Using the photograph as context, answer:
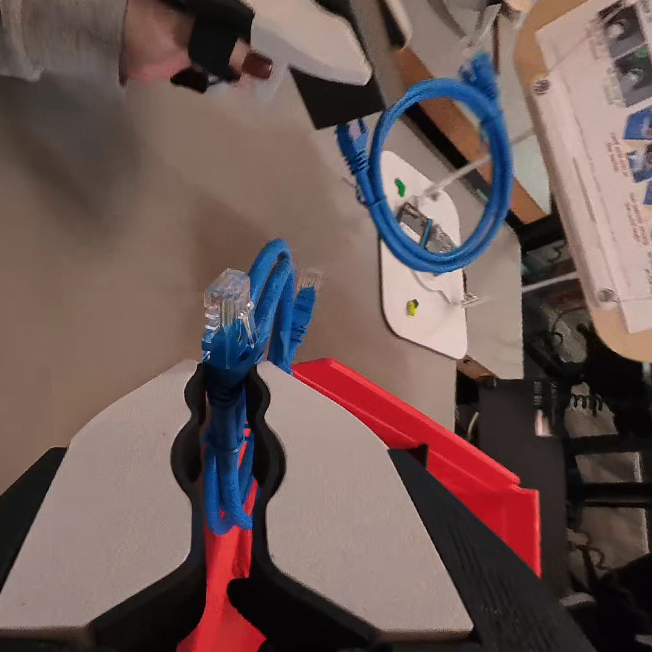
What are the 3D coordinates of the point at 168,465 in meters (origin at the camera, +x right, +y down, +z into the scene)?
(-0.029, 0.026, 0.084)

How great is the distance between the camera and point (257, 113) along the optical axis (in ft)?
1.545

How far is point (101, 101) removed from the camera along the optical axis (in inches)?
13.62

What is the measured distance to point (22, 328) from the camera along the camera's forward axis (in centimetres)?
25.9

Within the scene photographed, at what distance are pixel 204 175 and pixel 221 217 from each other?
0.035 meters

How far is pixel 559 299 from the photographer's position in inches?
120.51

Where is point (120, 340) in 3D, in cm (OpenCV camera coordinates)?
(-13.7, 0.9, 30.4)

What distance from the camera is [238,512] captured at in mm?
145

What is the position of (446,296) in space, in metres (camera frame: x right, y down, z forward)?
(0.136, -0.031, 0.636)

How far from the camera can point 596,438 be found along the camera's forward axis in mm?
1963

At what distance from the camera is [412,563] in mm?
72

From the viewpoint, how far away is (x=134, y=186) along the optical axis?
0.347 meters

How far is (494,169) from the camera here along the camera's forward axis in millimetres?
352
